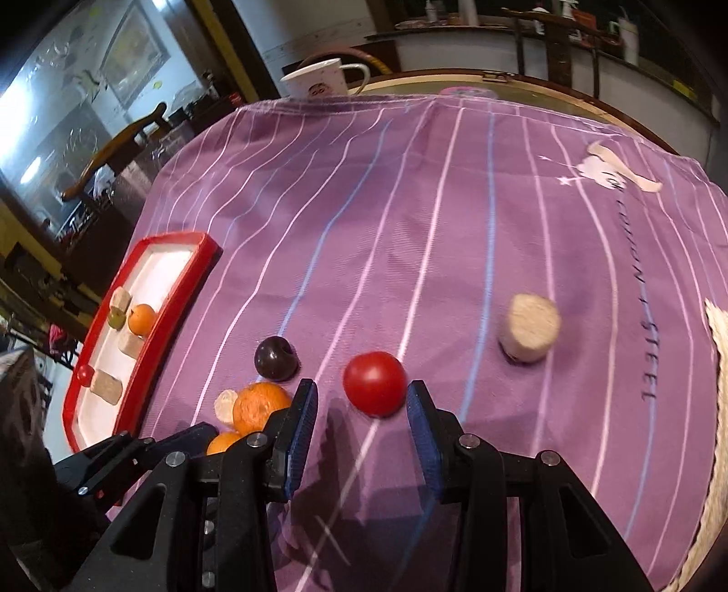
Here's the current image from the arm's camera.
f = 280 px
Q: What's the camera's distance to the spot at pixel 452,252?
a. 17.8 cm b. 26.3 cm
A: a. 17.8 cm
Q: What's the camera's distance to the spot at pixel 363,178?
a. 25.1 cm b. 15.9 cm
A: a. 25.1 cm
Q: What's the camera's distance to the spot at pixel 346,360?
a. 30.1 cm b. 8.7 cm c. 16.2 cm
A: c. 16.2 cm
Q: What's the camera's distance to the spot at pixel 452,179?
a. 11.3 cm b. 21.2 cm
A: b. 21.2 cm
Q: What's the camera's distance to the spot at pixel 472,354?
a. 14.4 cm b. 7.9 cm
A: a. 14.4 cm
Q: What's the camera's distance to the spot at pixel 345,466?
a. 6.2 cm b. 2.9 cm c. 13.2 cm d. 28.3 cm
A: c. 13.2 cm
